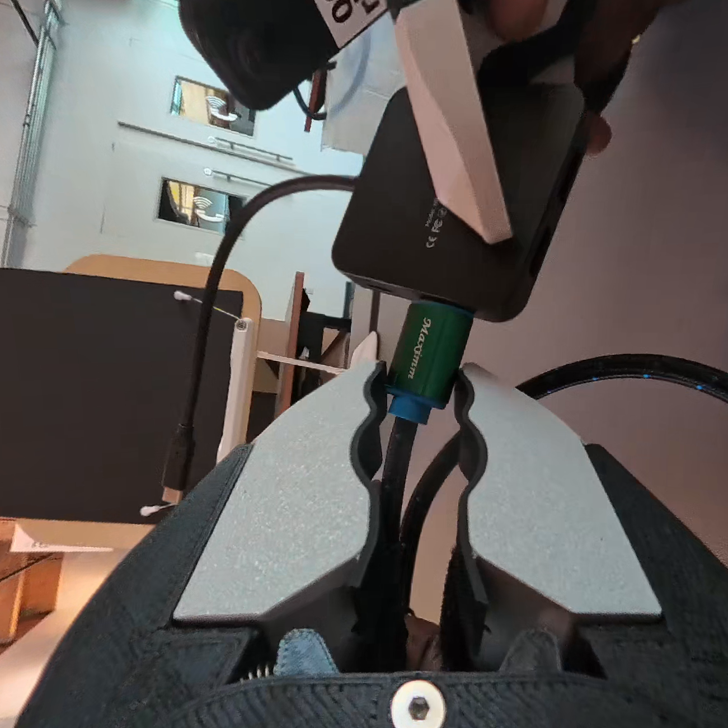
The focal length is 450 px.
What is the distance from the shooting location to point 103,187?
481.4cm

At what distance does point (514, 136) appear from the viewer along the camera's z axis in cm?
11.8

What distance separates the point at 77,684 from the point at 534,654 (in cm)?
5.7

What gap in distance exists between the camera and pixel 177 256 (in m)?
4.876

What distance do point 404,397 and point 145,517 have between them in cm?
51.4

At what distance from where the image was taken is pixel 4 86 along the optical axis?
460.2cm

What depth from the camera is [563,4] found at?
0.119m

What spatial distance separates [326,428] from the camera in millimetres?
100

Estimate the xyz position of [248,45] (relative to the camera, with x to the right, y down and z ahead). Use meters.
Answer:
(-0.043, -0.123, 0.197)

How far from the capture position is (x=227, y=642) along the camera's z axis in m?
0.060

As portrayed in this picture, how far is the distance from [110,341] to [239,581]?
587 millimetres

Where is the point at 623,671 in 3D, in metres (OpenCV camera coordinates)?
(0.032, 0.038, 0.049)

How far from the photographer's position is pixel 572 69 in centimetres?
13.4

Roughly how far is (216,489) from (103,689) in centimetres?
3.4

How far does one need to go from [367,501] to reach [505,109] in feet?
0.351

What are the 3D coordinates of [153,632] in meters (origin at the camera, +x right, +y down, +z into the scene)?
(-0.028, 0.037, 0.062)

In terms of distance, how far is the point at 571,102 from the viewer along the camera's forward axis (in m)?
0.114
